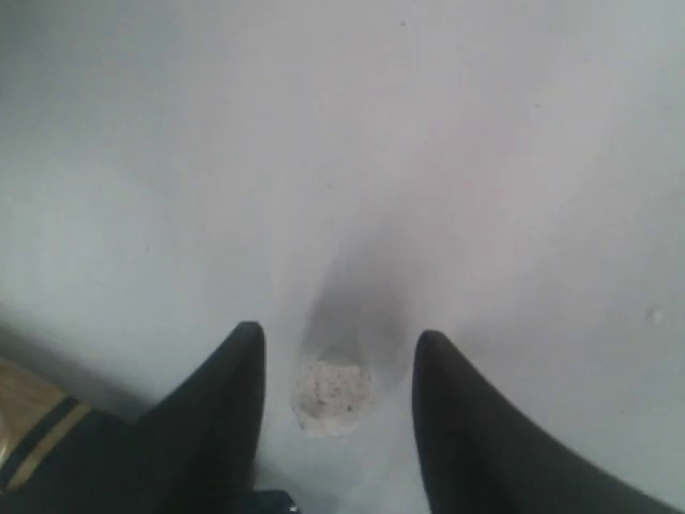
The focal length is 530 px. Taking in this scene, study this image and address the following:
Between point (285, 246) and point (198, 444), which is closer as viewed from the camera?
point (198, 444)

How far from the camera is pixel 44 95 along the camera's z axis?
13.9 centimetres

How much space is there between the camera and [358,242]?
5.24 inches

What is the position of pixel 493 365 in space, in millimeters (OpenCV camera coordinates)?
(38, 33, 133)

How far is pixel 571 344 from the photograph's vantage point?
0.428 ft

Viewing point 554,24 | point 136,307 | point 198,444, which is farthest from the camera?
point 136,307

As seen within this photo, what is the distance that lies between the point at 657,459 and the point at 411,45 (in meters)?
0.118

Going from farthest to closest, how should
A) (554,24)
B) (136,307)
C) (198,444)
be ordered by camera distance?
(136,307) > (554,24) > (198,444)

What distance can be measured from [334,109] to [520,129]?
0.146 ft

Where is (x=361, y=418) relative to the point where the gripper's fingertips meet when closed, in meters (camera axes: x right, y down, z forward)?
(0.006, 0.016, 0.017)

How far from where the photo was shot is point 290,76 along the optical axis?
130mm

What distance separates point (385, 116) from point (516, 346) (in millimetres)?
65

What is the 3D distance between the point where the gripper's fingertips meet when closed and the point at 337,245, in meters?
0.032

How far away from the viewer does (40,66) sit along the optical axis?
138mm

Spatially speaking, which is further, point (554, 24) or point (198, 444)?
point (554, 24)

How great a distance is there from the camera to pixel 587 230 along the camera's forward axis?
0.126 metres

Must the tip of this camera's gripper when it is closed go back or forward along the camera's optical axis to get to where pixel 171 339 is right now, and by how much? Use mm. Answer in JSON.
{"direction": "forward", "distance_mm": 23}

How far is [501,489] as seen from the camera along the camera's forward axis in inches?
2.62

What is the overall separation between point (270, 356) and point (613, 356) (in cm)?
8.6

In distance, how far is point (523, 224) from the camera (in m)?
0.128

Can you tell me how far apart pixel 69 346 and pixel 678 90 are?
0.545 ft

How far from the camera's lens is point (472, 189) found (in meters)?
0.128

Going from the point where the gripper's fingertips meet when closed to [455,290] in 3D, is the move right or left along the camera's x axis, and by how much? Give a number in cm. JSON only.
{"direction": "right", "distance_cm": 2.9}

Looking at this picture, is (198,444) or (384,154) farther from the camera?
(384,154)

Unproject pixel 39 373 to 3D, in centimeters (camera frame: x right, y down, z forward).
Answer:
(-8.5, 3.9, 14.9)

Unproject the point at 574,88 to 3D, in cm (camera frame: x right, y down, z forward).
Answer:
(5.4, -3.3, 12.2)

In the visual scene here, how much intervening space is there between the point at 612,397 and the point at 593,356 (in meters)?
0.012
